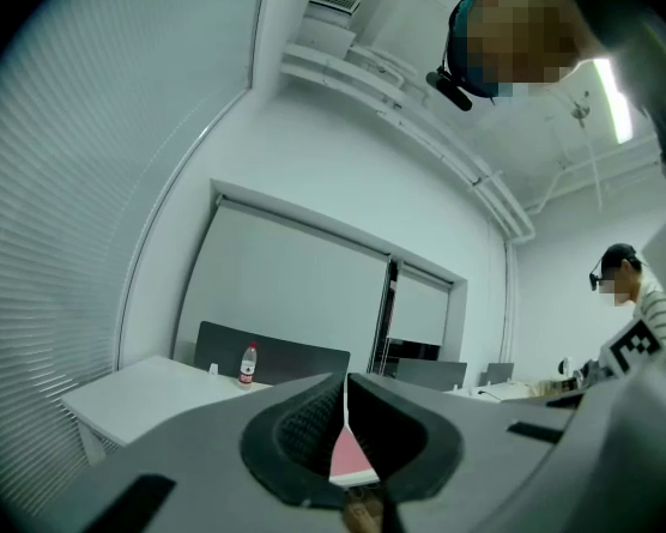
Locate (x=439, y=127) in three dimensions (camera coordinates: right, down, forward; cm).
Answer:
(88.8, -121.8, 120.6)

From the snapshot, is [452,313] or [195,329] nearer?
[195,329]

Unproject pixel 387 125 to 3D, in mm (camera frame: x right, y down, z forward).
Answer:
(549, -1496, 1592)

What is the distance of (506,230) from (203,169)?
10.753 feet

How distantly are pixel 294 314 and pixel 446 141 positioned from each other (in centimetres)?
200.5

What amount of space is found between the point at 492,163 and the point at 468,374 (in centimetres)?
266.2

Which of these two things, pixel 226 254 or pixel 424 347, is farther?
pixel 424 347

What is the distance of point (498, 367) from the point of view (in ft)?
4.480

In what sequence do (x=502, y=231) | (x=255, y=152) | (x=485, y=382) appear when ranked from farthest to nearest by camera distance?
(x=502, y=231) > (x=485, y=382) > (x=255, y=152)

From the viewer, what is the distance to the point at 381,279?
136.0cm

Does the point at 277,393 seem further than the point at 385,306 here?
No

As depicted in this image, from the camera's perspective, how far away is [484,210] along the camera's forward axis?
74.96 inches

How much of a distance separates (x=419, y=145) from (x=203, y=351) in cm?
252.8

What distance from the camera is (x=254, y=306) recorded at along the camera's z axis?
105.1cm

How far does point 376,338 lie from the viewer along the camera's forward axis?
1.260 meters

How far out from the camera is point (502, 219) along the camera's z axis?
180.4 cm

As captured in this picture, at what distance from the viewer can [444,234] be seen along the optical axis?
1517 millimetres

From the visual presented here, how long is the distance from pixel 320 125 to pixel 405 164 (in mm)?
843

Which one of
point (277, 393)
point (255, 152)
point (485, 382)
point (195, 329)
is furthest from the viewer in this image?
point (485, 382)

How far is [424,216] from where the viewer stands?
1.462 meters

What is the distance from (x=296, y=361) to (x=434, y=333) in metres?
1.343

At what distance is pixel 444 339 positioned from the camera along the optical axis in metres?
1.527

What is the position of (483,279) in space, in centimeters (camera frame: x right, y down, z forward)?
(167.7, 12.3, 164.3)
